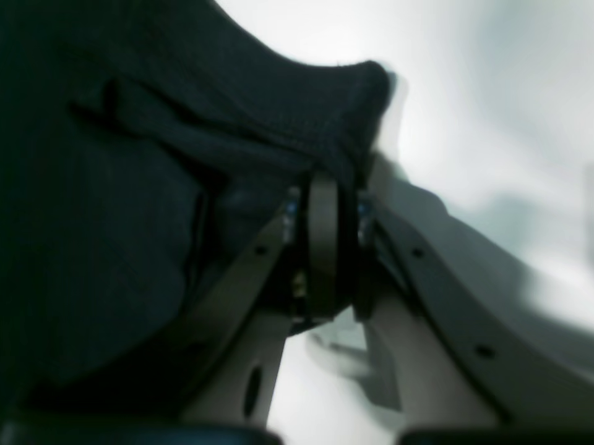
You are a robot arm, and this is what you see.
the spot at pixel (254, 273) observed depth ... 7.8 centimeters.
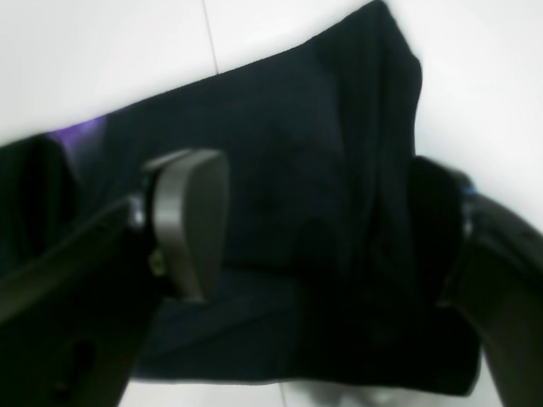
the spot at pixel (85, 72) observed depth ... 27.2 centimeters.
